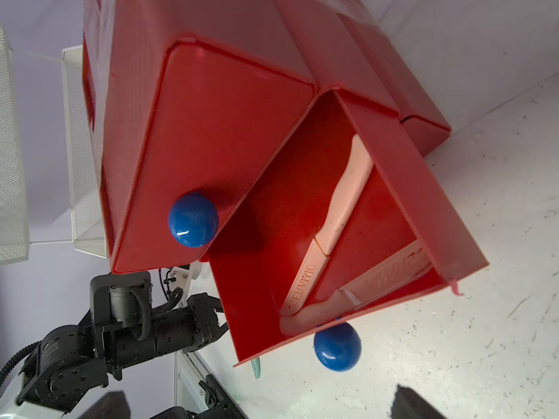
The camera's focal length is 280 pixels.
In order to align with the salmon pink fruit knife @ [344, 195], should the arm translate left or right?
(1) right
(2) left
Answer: 1
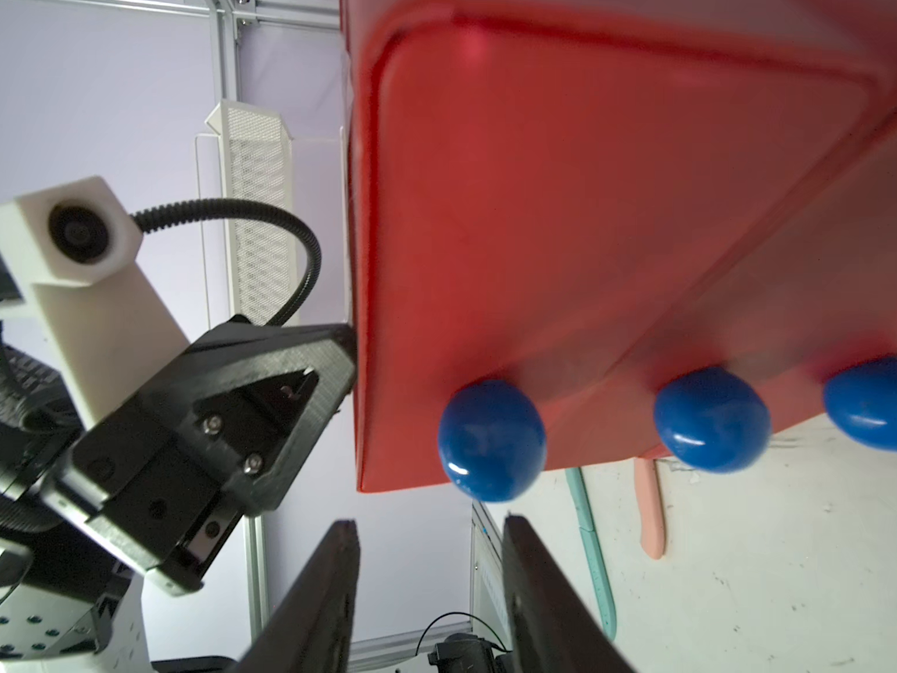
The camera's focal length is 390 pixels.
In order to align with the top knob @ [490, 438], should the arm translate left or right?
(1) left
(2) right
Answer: 2
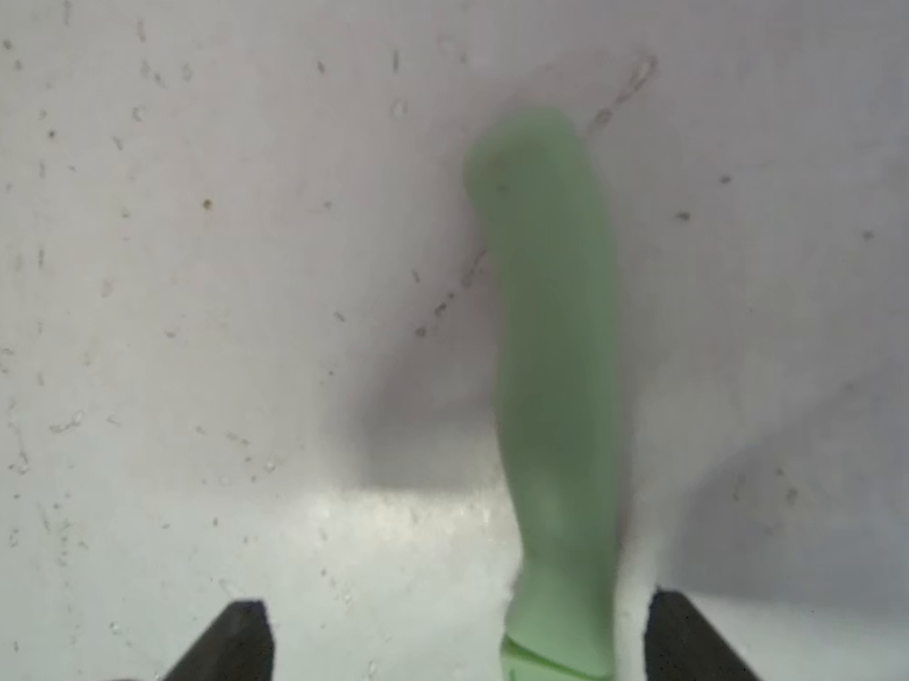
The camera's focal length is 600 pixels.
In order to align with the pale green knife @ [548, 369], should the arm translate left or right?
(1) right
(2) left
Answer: 1
